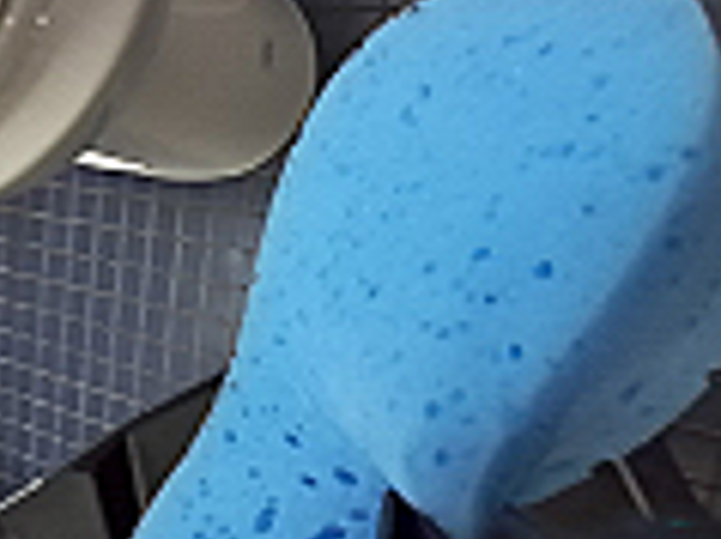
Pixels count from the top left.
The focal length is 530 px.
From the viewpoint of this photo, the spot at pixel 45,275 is 0.846 m away.
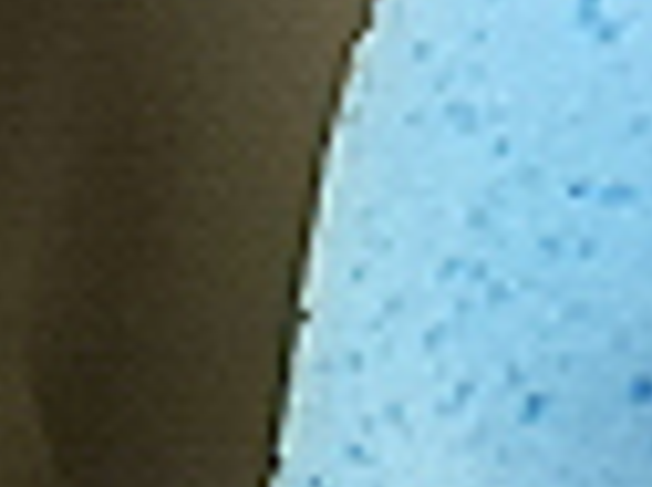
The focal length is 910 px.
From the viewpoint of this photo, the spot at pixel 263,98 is 0.206 m away.
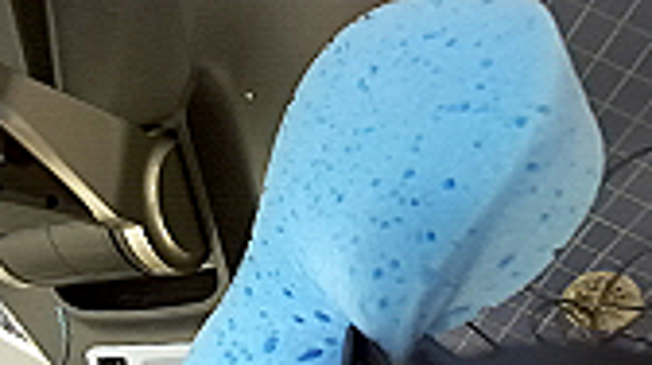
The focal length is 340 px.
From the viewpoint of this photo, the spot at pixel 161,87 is 0.354 m away.
